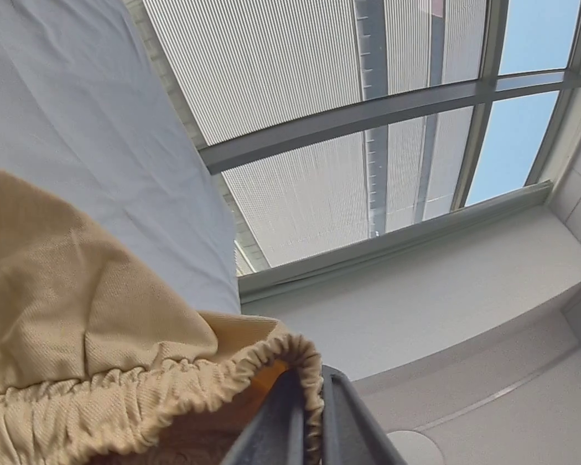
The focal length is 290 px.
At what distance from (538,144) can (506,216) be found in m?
0.670

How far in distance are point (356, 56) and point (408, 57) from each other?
292mm

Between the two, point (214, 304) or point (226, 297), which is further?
point (226, 297)

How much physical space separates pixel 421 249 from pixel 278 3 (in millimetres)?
1872

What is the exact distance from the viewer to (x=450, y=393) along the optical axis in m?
1.915

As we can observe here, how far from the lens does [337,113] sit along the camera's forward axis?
4.541 feet

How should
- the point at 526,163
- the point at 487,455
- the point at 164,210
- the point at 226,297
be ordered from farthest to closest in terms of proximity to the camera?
the point at 526,163
the point at 487,455
the point at 226,297
the point at 164,210

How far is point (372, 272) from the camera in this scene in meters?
2.060

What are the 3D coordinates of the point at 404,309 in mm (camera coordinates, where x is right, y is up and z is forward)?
(785, -539, 1864)

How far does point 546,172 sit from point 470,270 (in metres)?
1.252

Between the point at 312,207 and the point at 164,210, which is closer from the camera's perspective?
the point at 164,210

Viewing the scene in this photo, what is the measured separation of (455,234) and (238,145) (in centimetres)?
178.6

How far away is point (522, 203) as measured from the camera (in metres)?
2.035

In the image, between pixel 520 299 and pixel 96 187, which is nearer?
pixel 96 187

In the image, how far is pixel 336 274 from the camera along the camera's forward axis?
2057mm

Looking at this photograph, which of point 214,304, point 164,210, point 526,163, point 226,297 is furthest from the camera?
point 526,163

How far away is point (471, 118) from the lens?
1.502 meters

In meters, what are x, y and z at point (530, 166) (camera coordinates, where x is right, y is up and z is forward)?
(2.100, 0.567, 1.981)

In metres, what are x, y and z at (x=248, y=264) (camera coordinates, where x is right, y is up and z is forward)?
(-0.301, -0.225, 2.026)

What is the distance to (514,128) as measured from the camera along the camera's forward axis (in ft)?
5.363

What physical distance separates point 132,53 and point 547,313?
3216 millimetres

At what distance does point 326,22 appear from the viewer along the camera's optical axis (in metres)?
1.059

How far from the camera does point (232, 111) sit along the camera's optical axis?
1.319 m
